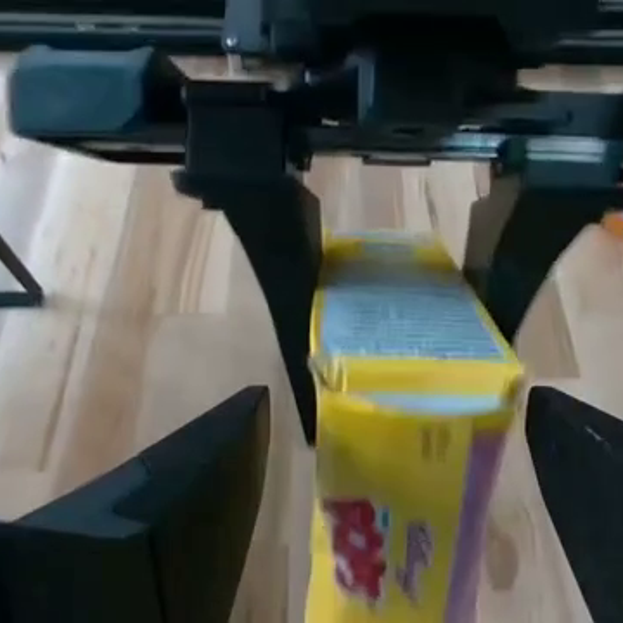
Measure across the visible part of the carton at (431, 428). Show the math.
Actual size ≈ 3.4 cm
Edges: (319, 426), (507, 430)
Size in pixels = √((507 − 319)² + (430 − 426)²) = 188 px
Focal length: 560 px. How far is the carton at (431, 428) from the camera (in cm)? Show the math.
Distance from the camera = focal length × actual size / size in pixels = 560 × 3.4 / 188 = 10.1 cm
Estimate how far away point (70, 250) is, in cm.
37.3
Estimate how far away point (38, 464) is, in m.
0.302
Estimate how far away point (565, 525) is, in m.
0.090
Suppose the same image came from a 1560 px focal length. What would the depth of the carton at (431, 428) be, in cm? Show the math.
Distance from the camera = focal length × actual size / size in pixels = 1560 × 3.4 / 188 = 28.2 cm
